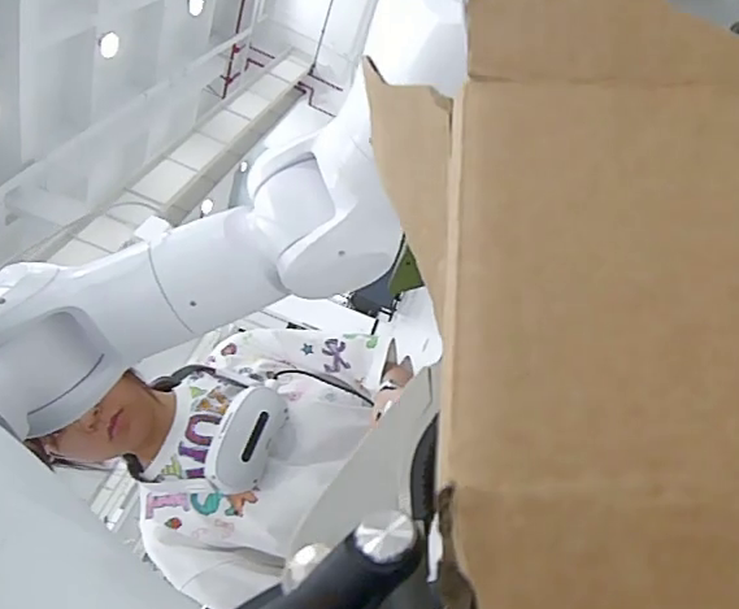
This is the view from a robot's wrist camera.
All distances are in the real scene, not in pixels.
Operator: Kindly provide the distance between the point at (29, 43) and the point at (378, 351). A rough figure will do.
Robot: About 547 cm.
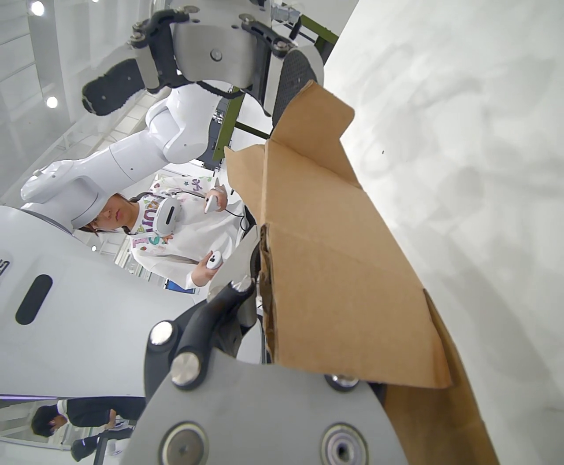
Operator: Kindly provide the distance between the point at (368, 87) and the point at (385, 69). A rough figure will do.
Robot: About 3 cm.
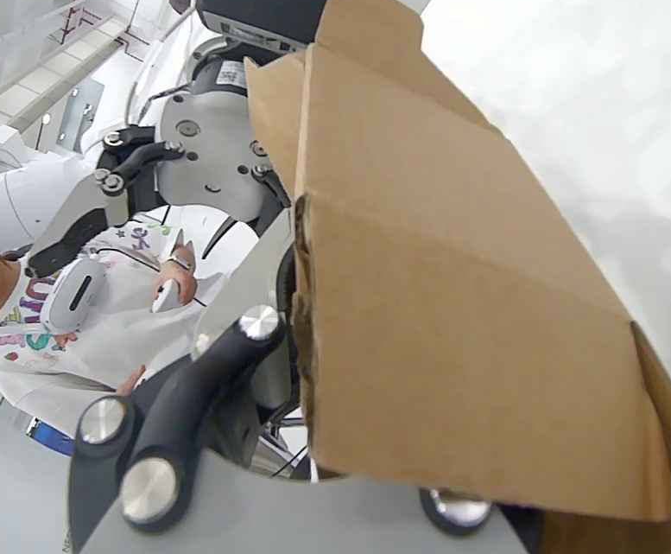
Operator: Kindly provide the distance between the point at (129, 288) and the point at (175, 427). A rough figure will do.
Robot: About 92 cm.
